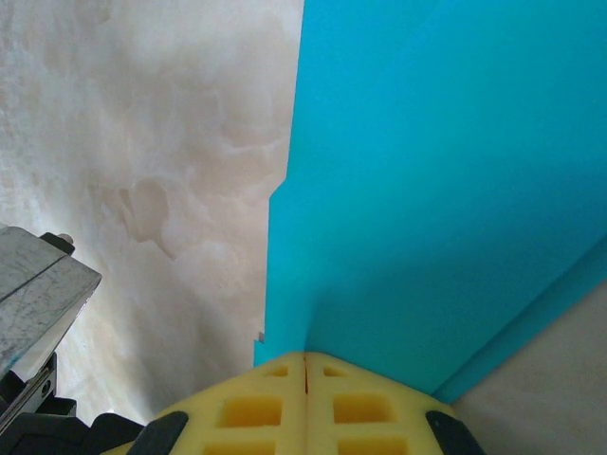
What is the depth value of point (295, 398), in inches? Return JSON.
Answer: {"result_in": 2.7}
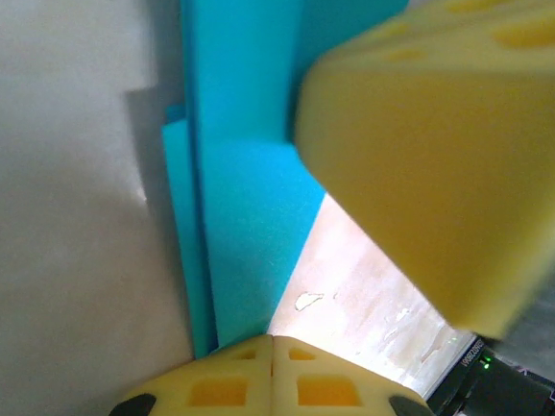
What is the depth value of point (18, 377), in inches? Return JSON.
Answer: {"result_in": 2.0}
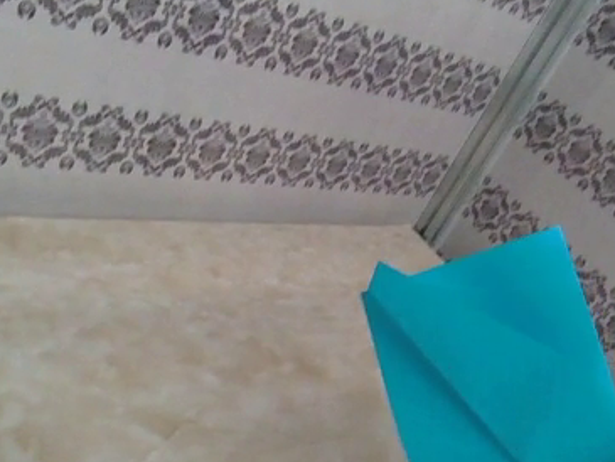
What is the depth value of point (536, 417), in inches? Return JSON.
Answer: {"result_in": 10.1}
